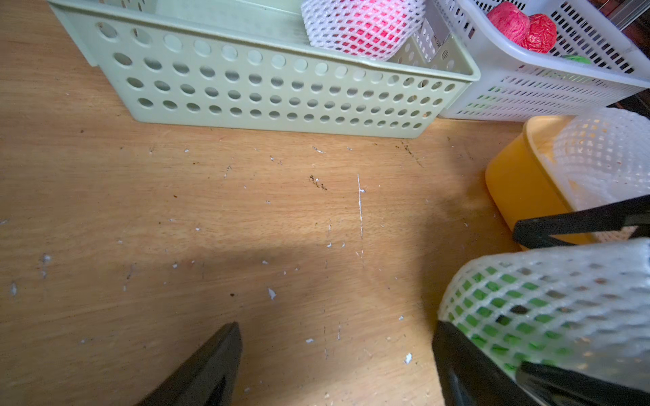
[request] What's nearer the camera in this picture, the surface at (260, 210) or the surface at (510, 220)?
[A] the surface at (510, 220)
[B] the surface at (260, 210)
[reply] [B]
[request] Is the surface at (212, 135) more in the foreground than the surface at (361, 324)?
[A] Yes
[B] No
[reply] [B]
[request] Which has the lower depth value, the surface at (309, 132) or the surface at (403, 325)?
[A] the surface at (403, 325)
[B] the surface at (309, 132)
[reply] [A]
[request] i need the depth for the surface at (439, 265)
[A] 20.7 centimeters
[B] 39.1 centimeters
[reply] [A]
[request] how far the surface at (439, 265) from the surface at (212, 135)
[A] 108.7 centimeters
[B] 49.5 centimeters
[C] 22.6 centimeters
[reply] [C]
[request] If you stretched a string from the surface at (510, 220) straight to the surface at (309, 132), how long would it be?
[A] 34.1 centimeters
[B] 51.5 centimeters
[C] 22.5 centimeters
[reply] [C]
